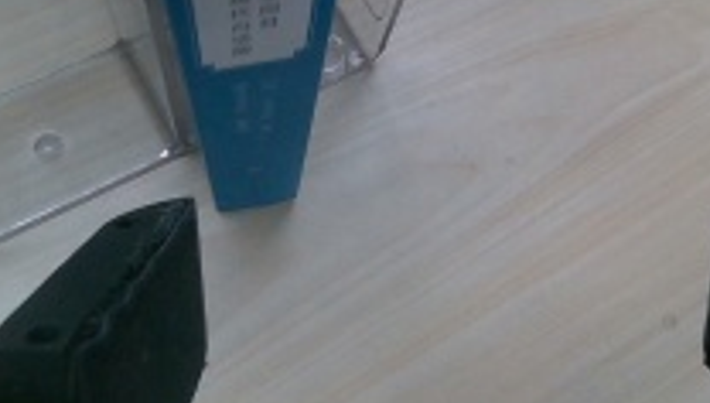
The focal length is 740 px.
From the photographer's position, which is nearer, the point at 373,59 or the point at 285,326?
the point at 285,326

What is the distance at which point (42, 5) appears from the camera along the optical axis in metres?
0.265

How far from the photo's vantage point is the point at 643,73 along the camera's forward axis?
29.9cm

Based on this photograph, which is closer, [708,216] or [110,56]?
[110,56]

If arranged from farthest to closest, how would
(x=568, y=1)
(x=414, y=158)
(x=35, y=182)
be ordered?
(x=568, y=1) > (x=414, y=158) > (x=35, y=182)

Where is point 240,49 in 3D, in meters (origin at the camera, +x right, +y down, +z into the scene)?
(-0.024, -0.032, 0.156)

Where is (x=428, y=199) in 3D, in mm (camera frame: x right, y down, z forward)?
(27, -1, 271)

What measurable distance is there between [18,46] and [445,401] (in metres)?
0.192

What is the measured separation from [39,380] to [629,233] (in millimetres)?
253

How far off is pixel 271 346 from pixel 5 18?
0.147 meters

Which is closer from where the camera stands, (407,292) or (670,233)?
(407,292)

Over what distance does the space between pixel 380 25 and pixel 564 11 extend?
9.2 centimetres

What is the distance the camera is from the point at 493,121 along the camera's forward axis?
0.282m

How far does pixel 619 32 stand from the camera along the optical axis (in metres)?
0.302

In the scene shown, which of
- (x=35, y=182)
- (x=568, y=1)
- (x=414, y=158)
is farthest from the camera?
(x=568, y=1)

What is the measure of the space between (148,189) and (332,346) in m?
0.083

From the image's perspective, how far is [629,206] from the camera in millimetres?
283

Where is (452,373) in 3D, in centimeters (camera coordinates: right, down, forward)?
(3.4, 6.0, 25.7)

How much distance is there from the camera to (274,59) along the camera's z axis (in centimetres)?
16.3

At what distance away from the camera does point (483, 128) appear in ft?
0.922

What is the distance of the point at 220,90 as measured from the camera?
0.560 ft

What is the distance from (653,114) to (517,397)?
0.128 metres

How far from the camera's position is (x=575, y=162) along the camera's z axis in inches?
11.18
